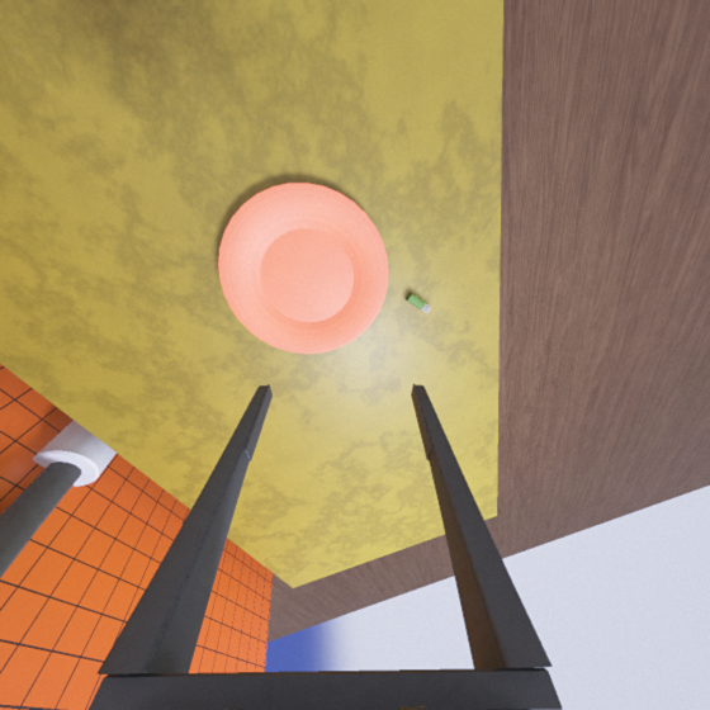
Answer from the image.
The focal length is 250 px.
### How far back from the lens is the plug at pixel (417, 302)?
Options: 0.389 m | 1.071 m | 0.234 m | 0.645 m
0.389 m

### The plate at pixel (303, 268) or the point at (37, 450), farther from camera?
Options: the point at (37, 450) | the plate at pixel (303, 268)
the point at (37, 450)

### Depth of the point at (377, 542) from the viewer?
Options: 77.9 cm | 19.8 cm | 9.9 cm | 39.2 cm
77.9 cm

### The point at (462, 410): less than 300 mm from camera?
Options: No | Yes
No

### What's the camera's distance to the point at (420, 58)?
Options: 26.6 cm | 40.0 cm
26.6 cm

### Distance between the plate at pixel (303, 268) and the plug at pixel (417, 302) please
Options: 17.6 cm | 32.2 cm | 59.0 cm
17.6 cm

